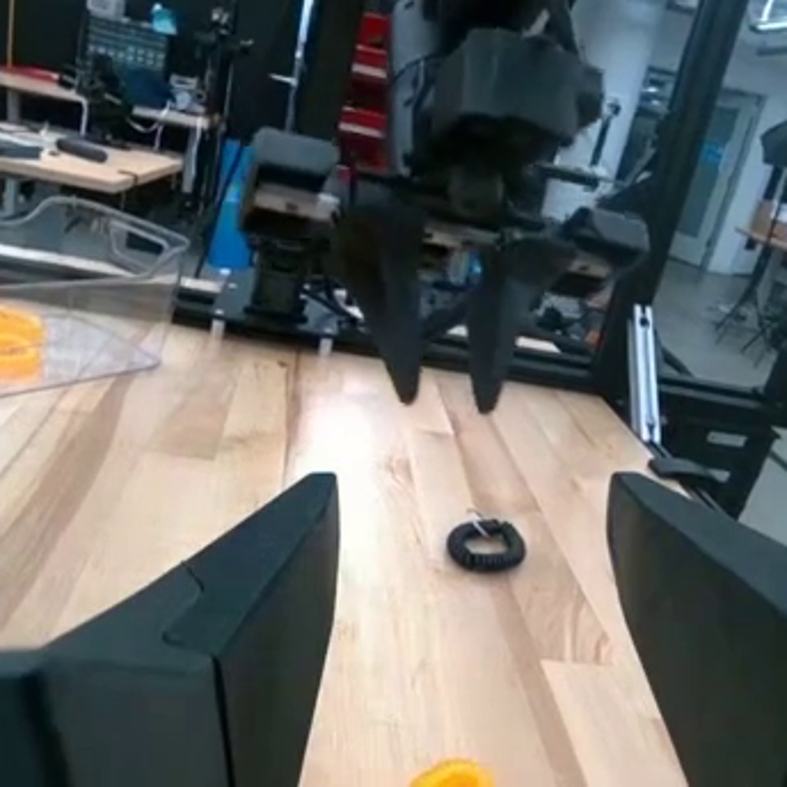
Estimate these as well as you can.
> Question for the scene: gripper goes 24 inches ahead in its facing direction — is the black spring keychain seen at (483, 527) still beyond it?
nope
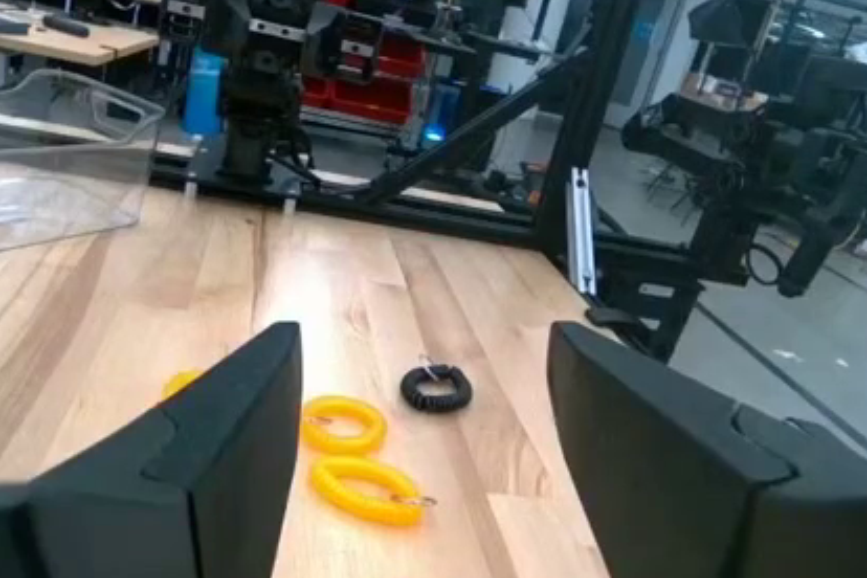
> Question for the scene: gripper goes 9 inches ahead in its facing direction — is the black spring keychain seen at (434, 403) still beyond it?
yep
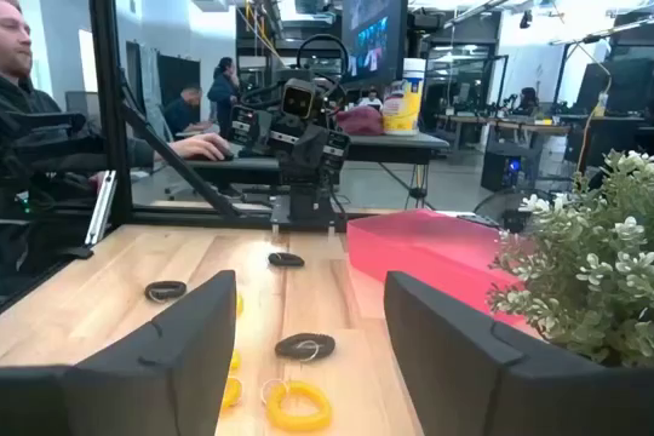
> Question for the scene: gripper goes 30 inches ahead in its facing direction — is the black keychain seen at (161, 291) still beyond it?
nope
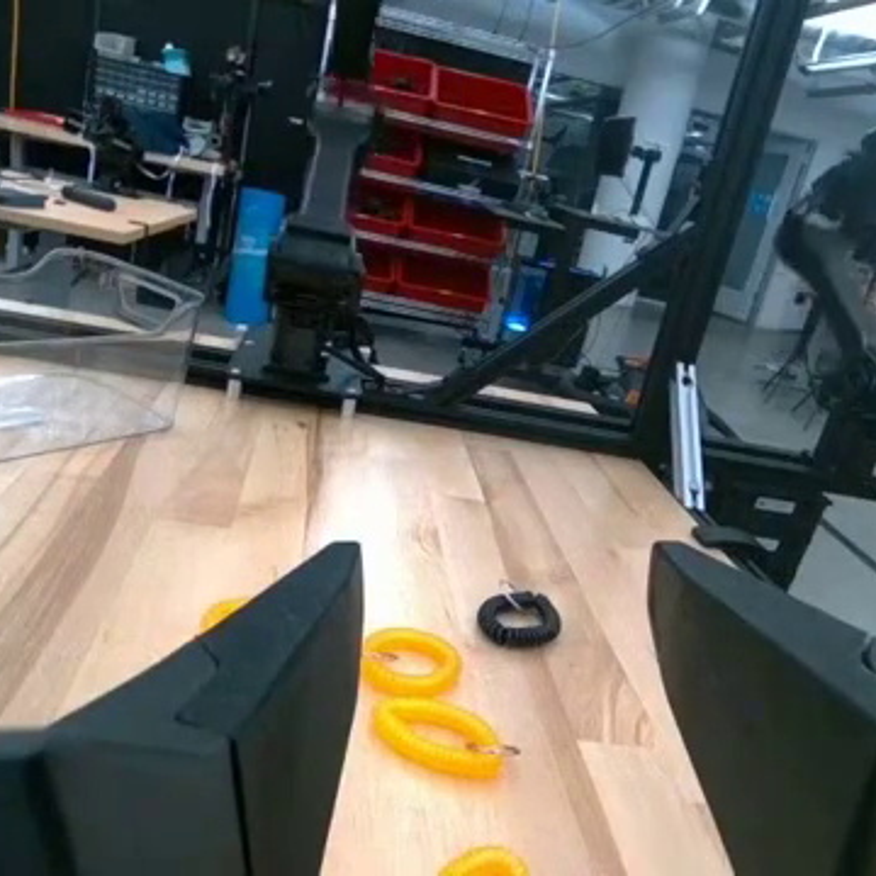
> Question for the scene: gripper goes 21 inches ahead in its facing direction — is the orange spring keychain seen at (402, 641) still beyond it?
nope
